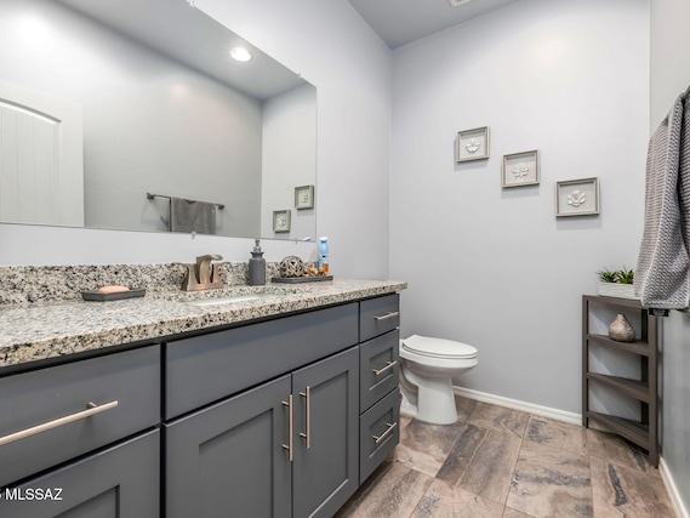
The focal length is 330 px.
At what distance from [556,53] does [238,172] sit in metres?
2.05

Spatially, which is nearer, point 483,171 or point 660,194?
point 660,194

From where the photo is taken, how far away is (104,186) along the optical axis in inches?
42.6

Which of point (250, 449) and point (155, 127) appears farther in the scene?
point (155, 127)

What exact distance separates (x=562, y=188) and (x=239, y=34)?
196 centimetres

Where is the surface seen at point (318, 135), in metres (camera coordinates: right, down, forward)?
(-0.16, -0.72, 1.93)

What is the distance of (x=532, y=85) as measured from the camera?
83.2 inches

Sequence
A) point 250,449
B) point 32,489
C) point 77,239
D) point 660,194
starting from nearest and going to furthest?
point 32,489 → point 250,449 → point 77,239 → point 660,194

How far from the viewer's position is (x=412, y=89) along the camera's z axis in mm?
2581

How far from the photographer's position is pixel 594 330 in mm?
1929

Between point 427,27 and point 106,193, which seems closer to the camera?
point 106,193

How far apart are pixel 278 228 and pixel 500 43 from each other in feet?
6.40

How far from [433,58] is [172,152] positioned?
2.09m

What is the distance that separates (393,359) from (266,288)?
0.67 meters

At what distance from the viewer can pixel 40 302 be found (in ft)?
2.97

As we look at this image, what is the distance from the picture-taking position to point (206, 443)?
758 millimetres

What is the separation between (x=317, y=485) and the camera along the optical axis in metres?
1.08

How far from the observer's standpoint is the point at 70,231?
39.5 inches

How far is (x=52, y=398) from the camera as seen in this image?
1.70ft

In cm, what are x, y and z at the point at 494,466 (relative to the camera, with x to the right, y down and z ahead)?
(71, 99, 159)

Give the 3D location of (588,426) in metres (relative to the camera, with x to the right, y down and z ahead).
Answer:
(1.42, 0.98, 1.94)

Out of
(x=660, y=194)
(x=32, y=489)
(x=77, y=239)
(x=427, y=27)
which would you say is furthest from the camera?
(x=427, y=27)

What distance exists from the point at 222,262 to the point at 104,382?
34.3 inches
